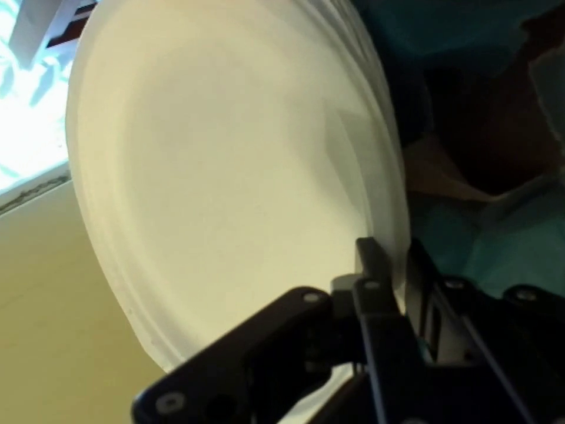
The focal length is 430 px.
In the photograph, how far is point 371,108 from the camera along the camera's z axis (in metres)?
0.146

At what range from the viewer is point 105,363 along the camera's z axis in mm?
1028

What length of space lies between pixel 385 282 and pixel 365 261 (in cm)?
1.8

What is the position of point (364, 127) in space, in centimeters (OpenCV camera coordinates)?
(2.9, -3.0, 15.0)

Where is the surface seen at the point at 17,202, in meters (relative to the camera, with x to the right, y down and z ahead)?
(-0.581, -0.020, 0.999)

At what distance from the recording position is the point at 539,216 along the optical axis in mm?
200

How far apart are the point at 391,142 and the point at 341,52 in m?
0.035

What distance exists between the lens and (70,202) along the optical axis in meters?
1.032

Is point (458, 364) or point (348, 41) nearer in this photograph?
point (458, 364)

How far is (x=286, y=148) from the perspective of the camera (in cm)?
19.3

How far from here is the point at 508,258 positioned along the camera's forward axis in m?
0.198

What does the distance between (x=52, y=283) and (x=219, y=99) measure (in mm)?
947

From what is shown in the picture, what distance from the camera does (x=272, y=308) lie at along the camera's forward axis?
0.378 feet

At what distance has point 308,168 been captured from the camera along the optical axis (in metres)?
0.191

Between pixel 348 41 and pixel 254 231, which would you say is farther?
pixel 254 231

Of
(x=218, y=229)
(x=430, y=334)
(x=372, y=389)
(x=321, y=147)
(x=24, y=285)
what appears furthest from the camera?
(x=24, y=285)

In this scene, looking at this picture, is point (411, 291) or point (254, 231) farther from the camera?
point (254, 231)

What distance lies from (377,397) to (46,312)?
1.065 meters

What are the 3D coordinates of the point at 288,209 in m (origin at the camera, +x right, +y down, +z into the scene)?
(0.003, -0.001, 0.206)

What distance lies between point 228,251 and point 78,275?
0.907m

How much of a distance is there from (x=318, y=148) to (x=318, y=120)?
0.013 m

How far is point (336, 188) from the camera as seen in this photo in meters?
0.186

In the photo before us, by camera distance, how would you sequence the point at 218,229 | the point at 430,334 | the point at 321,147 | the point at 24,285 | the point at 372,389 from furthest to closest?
1. the point at 24,285
2. the point at 218,229
3. the point at 321,147
4. the point at 430,334
5. the point at 372,389
